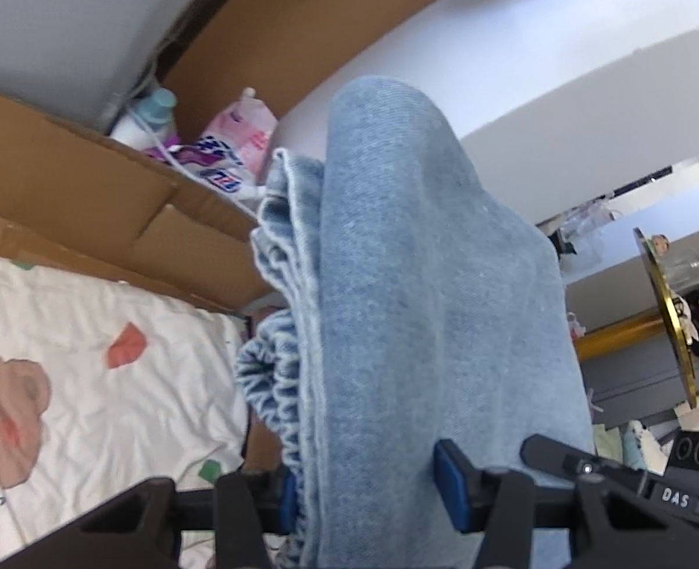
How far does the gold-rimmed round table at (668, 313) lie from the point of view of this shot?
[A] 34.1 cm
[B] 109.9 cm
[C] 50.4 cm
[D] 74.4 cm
D
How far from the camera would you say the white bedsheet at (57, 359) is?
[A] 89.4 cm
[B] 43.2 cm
B
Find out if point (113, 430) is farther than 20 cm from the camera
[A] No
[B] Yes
B
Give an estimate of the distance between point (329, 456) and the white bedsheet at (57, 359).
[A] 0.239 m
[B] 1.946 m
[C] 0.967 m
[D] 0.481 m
D
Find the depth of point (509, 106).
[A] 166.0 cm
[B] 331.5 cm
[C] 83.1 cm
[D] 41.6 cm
D
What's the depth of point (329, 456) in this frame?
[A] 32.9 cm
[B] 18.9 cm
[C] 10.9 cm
C
